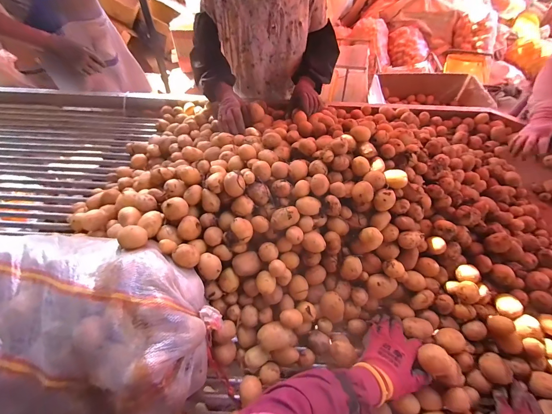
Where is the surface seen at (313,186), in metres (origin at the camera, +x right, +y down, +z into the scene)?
(0.079, -0.045, 0.593)

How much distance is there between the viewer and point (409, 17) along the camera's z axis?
198.2 centimetres

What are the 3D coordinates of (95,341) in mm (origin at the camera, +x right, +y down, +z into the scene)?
(-275, 205, 423)

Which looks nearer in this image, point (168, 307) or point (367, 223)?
point (168, 307)

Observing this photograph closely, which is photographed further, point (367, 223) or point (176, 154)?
point (176, 154)

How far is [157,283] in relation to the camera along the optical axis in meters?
0.45

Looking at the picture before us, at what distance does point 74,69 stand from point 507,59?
2.71 m

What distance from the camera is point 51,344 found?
1.438ft

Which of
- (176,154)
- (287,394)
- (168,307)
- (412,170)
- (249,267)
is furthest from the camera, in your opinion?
(176,154)

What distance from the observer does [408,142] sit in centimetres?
69.7

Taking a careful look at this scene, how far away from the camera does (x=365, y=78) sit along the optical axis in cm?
151.7

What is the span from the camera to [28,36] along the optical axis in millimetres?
965

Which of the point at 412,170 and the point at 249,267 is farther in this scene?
the point at 412,170

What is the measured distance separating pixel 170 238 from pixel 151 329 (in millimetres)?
192

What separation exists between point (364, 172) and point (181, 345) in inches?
19.01

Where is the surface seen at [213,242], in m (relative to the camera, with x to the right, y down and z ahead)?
(-0.129, 0.074, 0.575)

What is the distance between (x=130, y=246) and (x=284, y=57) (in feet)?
2.51

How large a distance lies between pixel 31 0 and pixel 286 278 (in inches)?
49.78

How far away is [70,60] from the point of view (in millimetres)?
1055

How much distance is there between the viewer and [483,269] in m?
0.63

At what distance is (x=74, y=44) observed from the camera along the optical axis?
1.04 m

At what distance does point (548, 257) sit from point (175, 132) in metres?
1.04

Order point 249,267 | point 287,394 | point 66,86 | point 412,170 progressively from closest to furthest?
point 287,394 → point 249,267 → point 412,170 → point 66,86
